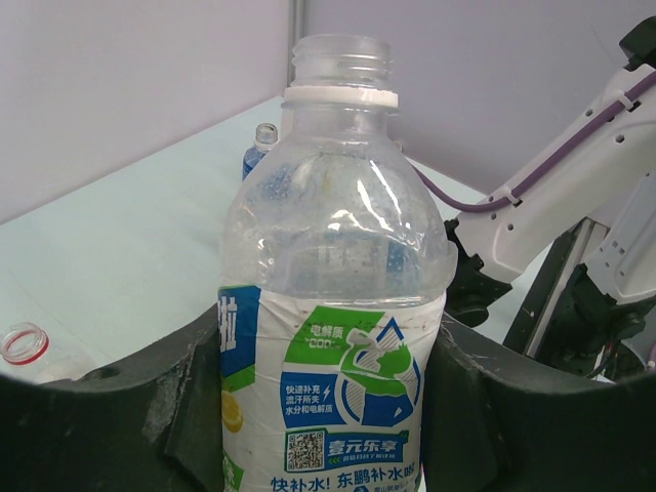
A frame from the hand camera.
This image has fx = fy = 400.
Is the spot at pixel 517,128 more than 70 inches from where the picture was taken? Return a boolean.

False

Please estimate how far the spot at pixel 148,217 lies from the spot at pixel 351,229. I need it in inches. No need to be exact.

25 inches

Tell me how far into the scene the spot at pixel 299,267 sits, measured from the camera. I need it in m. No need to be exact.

0.09 metres

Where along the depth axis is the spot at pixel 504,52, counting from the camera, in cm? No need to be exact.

70 centimetres

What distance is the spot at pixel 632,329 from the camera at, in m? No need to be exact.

0.47 metres

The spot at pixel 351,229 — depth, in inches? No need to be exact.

4 inches

